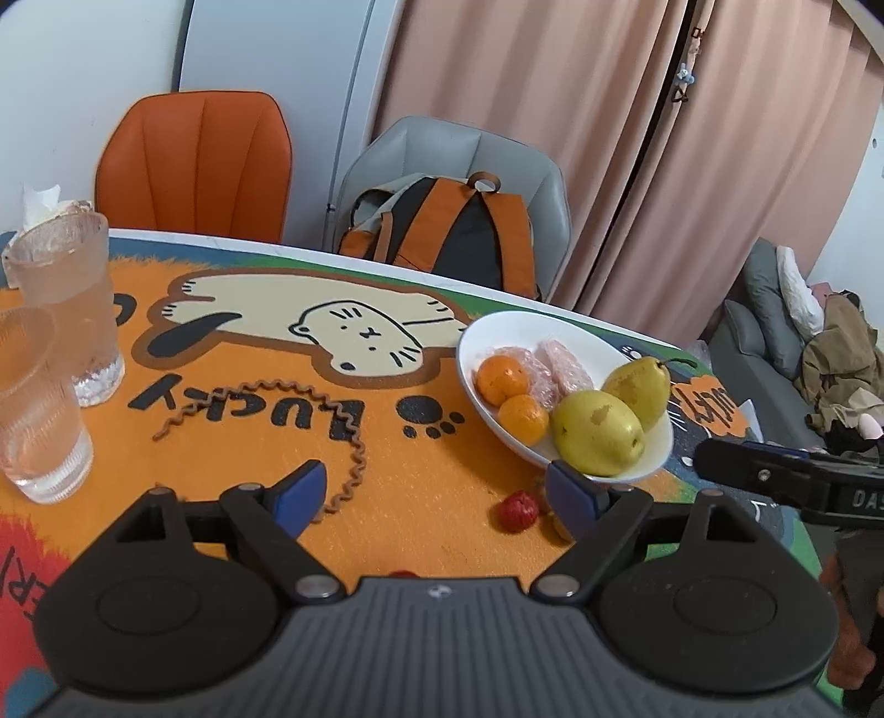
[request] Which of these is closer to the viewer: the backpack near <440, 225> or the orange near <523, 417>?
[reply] orange
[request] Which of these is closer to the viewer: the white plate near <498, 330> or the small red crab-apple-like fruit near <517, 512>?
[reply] small red crab-apple-like fruit
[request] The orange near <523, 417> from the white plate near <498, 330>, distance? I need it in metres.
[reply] 0.115
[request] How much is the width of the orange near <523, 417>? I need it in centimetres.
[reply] 3.8
